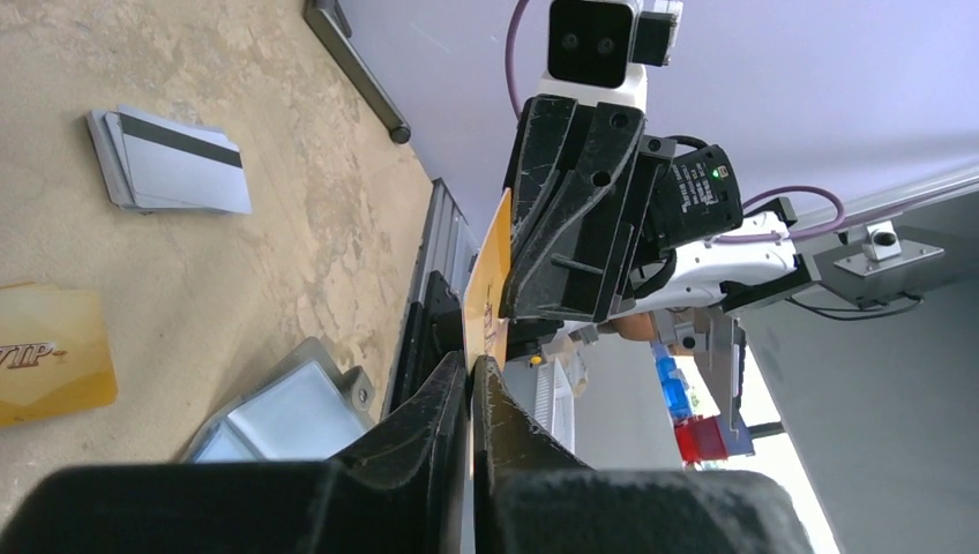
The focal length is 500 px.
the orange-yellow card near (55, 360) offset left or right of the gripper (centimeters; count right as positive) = -19
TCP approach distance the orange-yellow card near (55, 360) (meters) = 0.04
